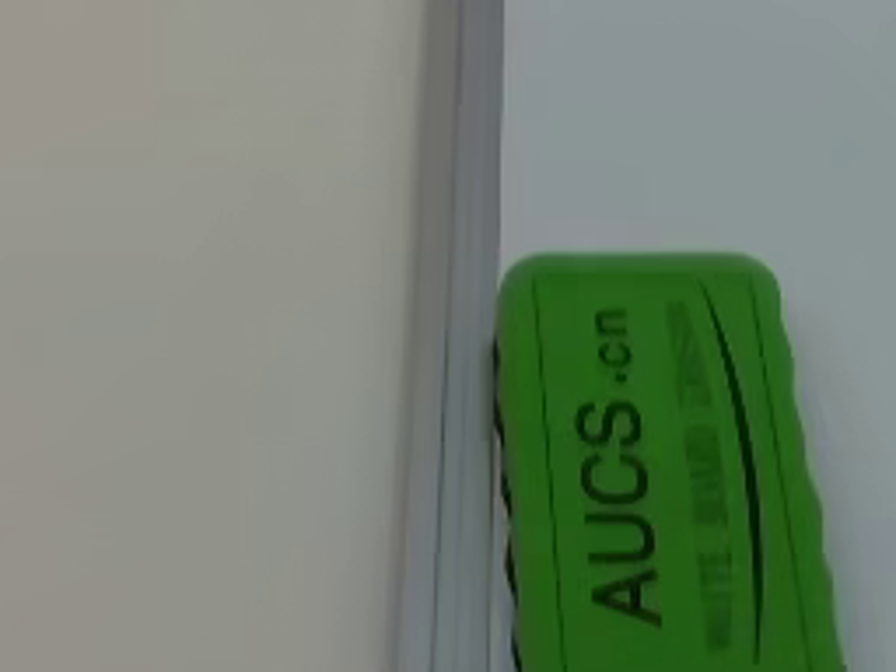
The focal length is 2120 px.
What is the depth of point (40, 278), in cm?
45.1
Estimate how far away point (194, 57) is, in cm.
49.1
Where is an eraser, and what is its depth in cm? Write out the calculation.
Position in the image: (656, 512)
Edge pixels: (510, 523), (817, 499)
Size in the image = √((817 - 510)² + (523 - 499)²) = 308 px
True size ≈ 5.9 cm
Distance from the camera = focal length × true size / size in the image = 2120 × 5.9 / 308 = 40.6 cm
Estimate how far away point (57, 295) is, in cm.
44.9
